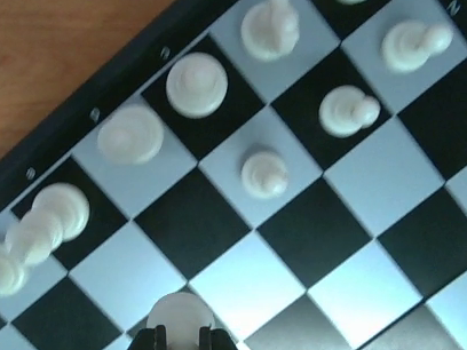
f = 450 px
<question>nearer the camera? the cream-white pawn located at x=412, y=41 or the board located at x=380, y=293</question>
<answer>The cream-white pawn.</answer>
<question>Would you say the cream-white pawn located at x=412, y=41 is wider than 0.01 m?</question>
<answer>Yep.</answer>
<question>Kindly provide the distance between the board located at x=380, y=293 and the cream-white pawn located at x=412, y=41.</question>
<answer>8.9 cm.</answer>
